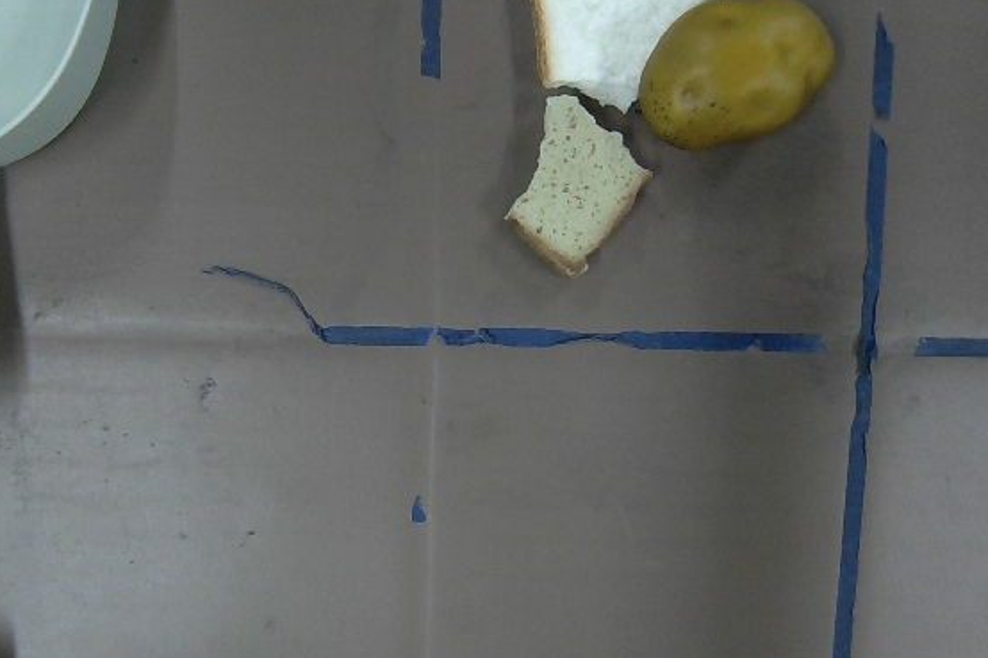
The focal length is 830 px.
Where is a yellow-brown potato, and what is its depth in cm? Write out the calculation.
Position in the image: (741, 63)
Opposite edges: (640, 89), (834, 47)
Size in pixels = √((834 - 640)² + (89 - 47)²) = 198 px
Physical size ≈ 8.9 cm
Distance from the camera = focal length · physical size / size in pixels = 830 · 8.9 / 198 = 37.3 cm
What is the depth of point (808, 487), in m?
0.45
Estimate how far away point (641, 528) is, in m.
0.46
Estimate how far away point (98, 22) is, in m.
0.39
